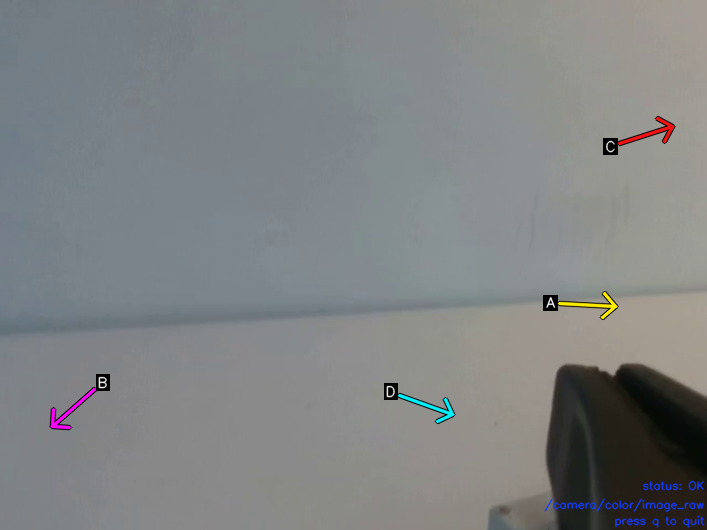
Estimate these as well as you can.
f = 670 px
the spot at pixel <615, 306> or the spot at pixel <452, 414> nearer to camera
the spot at pixel <452, 414>
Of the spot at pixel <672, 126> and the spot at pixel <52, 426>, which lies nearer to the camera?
the spot at pixel <52, 426>
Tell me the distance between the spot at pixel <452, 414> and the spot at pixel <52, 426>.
32.8 cm
